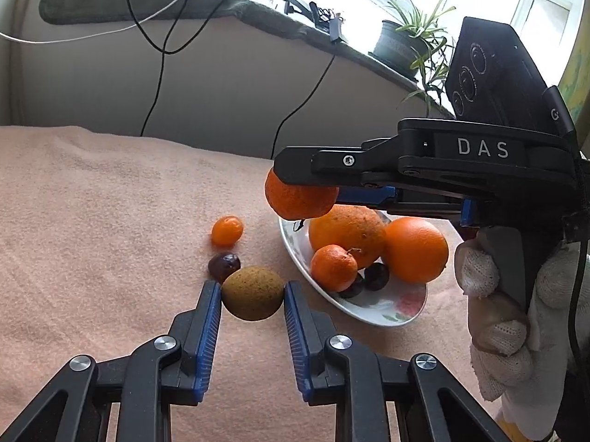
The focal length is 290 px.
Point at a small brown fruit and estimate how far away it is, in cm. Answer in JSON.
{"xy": [254, 291], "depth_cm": 11.2}
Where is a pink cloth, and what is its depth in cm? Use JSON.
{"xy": [35, 249], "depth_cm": 16.4}
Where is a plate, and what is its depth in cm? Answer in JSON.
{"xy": [398, 303], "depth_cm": 23.1}
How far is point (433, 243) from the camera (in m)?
0.220
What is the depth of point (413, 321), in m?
0.244
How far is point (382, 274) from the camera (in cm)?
24.7
